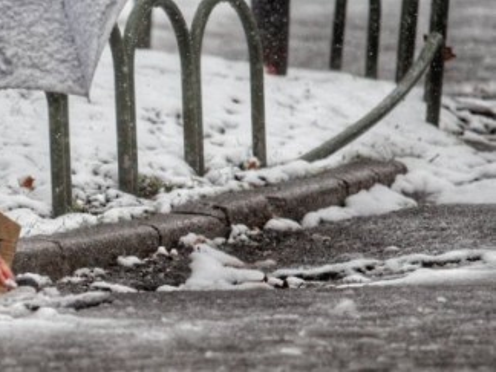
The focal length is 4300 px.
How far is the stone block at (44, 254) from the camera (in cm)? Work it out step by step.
Edges: (12, 265), (67, 265)
True span: about 17.8 cm
Span in the image = 67 - 12 = 55 px
Distance = focal length * true span / span in the image = 4300 * 17.8 / 55 = 1391.6 cm
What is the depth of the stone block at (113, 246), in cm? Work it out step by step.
Edges: (60, 251), (160, 234)
True span: about 33.9 cm
Span in the image = sqrt((160 - 60)^2 + (251 - 234)^2) = 101 px
Distance = focal length * true span / span in the image = 4300 * 33.9 / 101 = 1443.3 cm
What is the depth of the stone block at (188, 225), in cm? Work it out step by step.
Edges: (142, 221), (228, 229)
True span: about 30.1 cm
Span in the image = sqrt((228 - 142)^2 + (229 - 221)^2) = 86 px
Distance = focal length * true span / span in the image = 4300 * 30.1 / 86 = 1505.0 cm
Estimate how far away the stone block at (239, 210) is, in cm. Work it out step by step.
Edges: (214, 207), (269, 202)
True span: about 20.7 cm
Span in the image = sqrt((269 - 214)^2 + (207 - 202)^2) = 55 px
Distance = focal length * true span / span in the image = 4300 * 20.7 / 55 = 1618.4 cm
